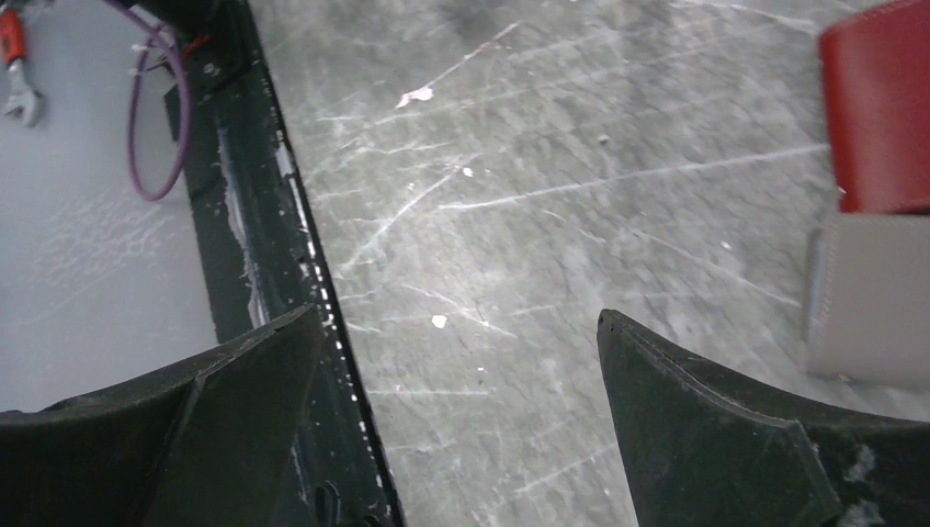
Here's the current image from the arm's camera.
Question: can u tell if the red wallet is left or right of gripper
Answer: Right.

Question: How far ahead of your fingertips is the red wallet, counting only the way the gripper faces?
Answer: 15.0cm.

